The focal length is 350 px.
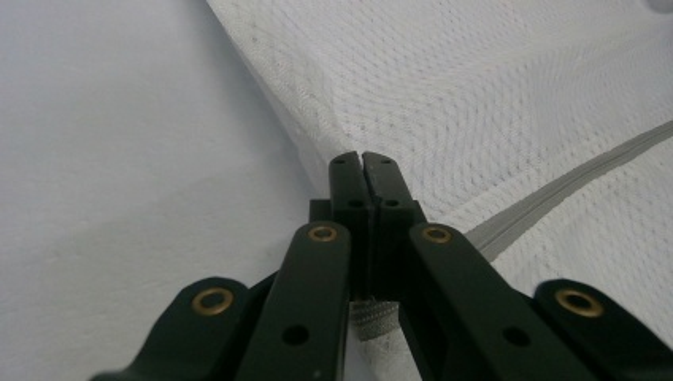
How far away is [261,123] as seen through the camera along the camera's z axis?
0.438ft

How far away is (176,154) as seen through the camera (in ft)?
0.40

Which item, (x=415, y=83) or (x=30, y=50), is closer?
(x=30, y=50)

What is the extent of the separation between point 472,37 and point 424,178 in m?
0.11

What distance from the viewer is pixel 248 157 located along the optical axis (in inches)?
5.11

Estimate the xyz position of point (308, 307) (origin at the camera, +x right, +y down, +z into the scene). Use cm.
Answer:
(-0.5, 1.9, 5.7)

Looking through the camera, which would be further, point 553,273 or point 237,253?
point 553,273

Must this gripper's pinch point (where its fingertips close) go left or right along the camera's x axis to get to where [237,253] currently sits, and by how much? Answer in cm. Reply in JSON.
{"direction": "left", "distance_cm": 4.3}

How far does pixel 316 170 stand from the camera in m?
0.12

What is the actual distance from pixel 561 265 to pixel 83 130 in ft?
0.68

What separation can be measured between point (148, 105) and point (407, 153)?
0.345ft

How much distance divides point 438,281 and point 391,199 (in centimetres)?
2.8

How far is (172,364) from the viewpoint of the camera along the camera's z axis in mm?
48

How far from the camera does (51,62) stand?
119 millimetres

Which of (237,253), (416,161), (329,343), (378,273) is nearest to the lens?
(329,343)

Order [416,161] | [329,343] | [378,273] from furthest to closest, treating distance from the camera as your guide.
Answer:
[416,161] → [378,273] → [329,343]

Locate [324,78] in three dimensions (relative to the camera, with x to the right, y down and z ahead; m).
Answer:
(-0.005, -0.050, 0.152)

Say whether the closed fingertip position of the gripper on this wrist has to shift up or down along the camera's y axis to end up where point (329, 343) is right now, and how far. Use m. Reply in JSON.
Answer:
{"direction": "down", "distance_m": 0.021}

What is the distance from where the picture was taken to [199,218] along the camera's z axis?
116mm

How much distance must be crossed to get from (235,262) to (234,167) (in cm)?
3.5

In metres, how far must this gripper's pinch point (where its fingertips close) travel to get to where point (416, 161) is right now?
0.05

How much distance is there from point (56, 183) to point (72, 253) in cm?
2.3

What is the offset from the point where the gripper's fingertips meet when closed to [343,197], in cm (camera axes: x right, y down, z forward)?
(-0.8, 0.0, -2.4)

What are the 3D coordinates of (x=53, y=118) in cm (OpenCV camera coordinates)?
(-9.3, -2.4, 11.2)

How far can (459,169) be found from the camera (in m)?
0.17

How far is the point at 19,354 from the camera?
0.290 feet

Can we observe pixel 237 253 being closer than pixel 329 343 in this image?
No
